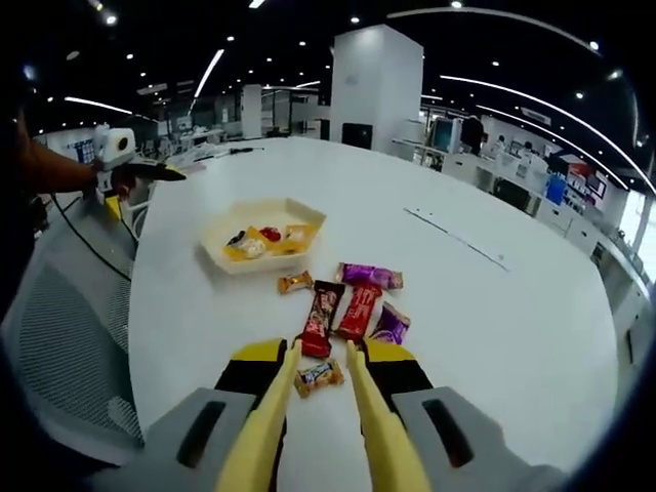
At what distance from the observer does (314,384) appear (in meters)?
0.161

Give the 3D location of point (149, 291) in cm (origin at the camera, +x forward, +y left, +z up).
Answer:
(23.3, 25.5, -6.4)

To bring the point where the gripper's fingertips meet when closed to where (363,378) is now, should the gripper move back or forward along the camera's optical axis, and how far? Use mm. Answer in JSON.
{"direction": "back", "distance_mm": 57}

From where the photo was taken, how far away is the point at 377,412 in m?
0.051

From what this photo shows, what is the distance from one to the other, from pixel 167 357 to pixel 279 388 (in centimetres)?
19.3

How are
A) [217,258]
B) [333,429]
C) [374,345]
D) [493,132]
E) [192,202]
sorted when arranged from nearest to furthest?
[374,345] < [333,429] < [217,258] < [192,202] < [493,132]

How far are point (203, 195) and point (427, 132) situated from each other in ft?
8.588

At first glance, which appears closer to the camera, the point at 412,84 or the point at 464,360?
the point at 464,360

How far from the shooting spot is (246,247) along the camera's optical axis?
29.6 centimetres

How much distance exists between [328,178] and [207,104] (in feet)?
22.260

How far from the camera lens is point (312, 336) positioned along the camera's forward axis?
0.658 ft

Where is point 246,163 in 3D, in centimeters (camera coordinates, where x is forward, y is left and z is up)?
(85.4, 34.4, 36.8)

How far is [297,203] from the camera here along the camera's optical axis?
407mm

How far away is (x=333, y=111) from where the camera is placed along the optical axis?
3025 mm

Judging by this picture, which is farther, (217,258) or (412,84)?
(412,84)

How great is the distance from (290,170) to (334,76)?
318.9 centimetres

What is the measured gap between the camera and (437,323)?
0.736 feet

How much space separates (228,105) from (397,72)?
17.191ft

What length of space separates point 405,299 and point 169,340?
28.9cm

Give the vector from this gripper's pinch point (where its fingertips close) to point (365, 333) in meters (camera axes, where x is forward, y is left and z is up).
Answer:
(0.085, -0.031, -0.035)

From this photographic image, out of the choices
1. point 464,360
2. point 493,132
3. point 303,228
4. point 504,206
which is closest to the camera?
point 464,360

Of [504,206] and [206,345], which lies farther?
[504,206]

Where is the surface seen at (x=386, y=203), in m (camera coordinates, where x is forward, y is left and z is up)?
(0.517, -0.153, 0.110)

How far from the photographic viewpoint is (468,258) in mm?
337

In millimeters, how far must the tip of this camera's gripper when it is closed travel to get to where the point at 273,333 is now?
112

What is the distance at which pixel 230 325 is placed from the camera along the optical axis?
0.212 metres

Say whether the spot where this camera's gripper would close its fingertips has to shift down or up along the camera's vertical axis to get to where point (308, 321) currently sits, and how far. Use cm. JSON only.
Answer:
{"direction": "down", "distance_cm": 2.1}
